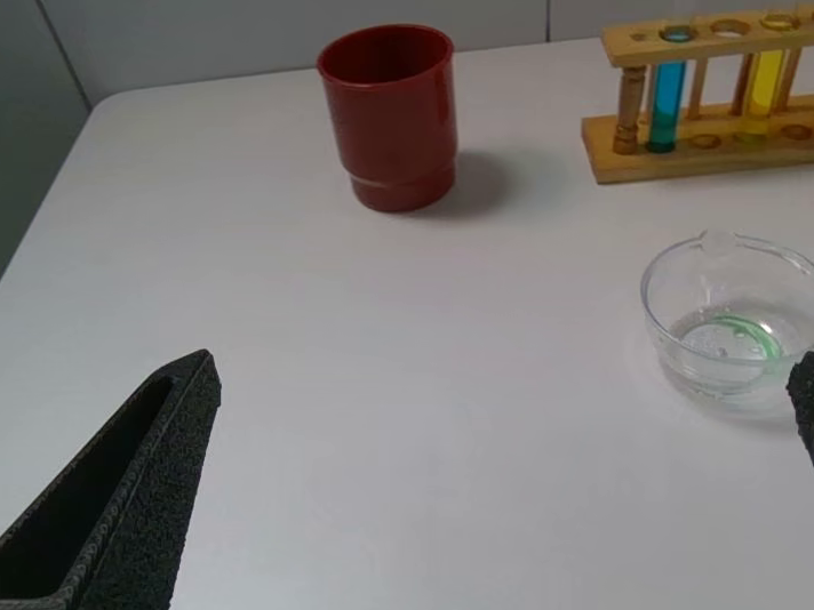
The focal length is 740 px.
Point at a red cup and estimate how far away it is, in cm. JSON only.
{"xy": [408, 103], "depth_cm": 42.1}
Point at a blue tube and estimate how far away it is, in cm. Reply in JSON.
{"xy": [672, 72], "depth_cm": 43.2}
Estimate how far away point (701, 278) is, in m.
0.390
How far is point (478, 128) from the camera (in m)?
0.538
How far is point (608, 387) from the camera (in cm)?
36.9
